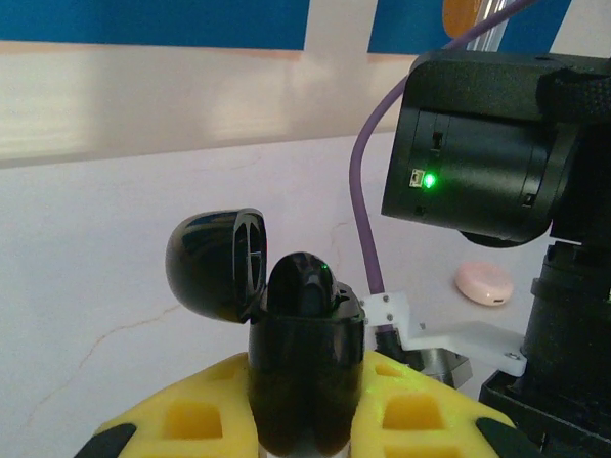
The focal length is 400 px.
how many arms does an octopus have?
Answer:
An octopus has eight arms.
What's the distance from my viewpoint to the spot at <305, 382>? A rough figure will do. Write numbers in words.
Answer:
six centimetres
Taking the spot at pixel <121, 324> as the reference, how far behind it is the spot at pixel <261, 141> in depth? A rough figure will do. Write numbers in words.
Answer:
thirty-six centimetres
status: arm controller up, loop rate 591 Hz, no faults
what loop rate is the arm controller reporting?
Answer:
The arm controller is reporting a loop rate of 591 Hz.
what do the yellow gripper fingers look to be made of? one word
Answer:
Plastic
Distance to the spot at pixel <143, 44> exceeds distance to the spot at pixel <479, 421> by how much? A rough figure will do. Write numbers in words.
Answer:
forty-two centimetres
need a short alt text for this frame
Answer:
A yellow two-fingered gripper holds a glossy black object with a rounded cap over a pale tabletop.
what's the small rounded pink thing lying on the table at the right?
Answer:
a smooth pink oval object, possibly a small case
